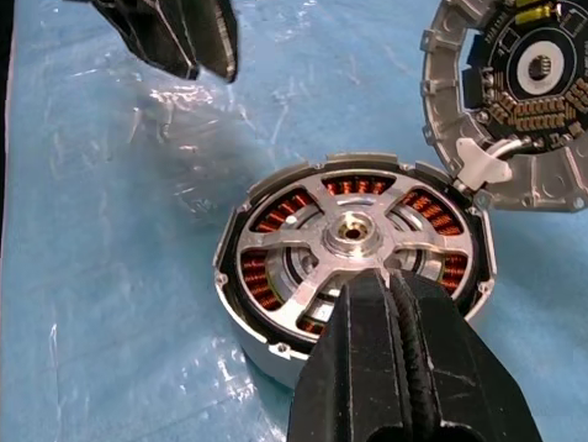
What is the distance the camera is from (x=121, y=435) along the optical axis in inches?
6.63

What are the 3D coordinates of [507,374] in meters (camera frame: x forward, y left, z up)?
(0.066, -0.030, -0.022)

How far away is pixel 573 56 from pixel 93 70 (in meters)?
0.320

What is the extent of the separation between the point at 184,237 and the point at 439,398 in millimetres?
185

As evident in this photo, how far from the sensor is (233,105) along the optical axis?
309 mm

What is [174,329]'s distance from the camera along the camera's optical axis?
197 mm

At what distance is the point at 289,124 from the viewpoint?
29.0 cm

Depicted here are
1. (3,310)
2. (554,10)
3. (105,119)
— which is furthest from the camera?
(105,119)

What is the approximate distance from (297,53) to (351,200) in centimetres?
20.8

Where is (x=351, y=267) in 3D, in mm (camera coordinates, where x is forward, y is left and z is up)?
(151, -18, -15)

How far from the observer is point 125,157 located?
0.921 ft

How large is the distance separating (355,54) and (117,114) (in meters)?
0.164

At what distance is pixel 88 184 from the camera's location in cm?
26.7

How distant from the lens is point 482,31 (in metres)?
0.161

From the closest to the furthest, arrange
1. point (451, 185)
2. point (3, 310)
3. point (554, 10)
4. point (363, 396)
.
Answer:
point (363, 396) < point (554, 10) < point (451, 185) < point (3, 310)

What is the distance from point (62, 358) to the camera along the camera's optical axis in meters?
0.193

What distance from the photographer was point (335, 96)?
1.006ft

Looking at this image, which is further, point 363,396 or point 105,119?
point 105,119

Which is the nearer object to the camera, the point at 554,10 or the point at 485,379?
the point at 485,379

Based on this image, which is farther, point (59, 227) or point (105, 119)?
point (105, 119)

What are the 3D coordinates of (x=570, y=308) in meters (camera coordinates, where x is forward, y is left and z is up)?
(0.181, -0.108, -0.034)

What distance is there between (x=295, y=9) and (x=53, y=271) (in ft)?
0.943

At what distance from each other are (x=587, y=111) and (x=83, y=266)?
20.7cm
